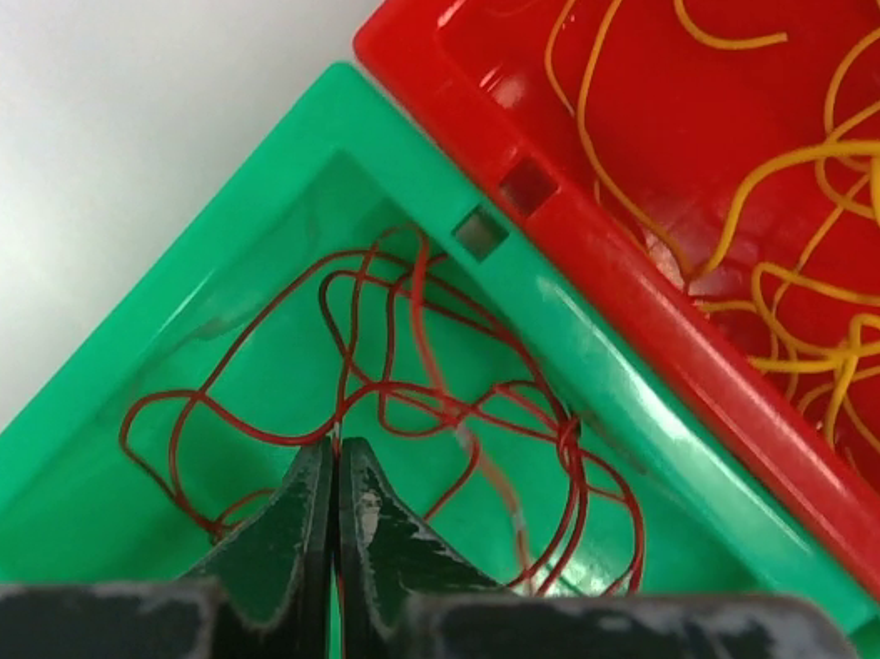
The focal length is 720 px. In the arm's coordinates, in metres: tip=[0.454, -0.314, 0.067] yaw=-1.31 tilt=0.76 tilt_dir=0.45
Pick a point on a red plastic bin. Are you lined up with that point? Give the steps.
Red plastic bin: pixel (687, 127)
Spot straight below the gripper: (370, 405)
Error right in the picture ~ 0.076 m
Error up in the picture ~ 0.069 m
Picture right, in the arm's axes = (cos(yaw), sin(yaw)) = (cos(-1.31), sin(-1.31)) = (0.258, -0.966)
Picture up, in the arm's axes = (-sin(yaw), cos(yaw)) = (0.966, 0.258)
Move = error right * picture right + error up * picture up = 0.076 * (0.258, -0.966) + 0.069 * (0.966, 0.258) = (0.086, -0.056) m
Goal = tip + move = (0.454, -0.314) + (0.086, -0.056) = (0.540, -0.370) m
Distance to move = sqrt(0.086**2 + (-0.056)**2) = 0.103 m
Lined up (within 0.02 m)? 0.103 >= 0.02, so no
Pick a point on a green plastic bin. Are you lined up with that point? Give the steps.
Green plastic bin: pixel (52, 514)
Spot straight below the gripper: (370, 405)
Error right in the picture ~ -0.058 m
Error up in the picture ~ -0.013 m
Picture right, in the arm's axes = (cos(yaw), sin(yaw)) = (cos(-1.31), sin(-1.31)) = (0.258, -0.966)
Picture up, in the arm's axes = (-sin(yaw), cos(yaw)) = (0.966, 0.258)
Move = error right * picture right + error up * picture up = -0.058 * (0.258, -0.966) + (-0.013) * (0.966, 0.258) = (-0.028, 0.053) m
Goal = tip + move = (0.454, -0.314) + (-0.028, 0.053) = (0.426, -0.261) m
Distance to move = sqrt((-0.028)**2 + 0.053**2) = 0.060 m
Lined up (within 0.02 m)? 0.060 >= 0.02, so no
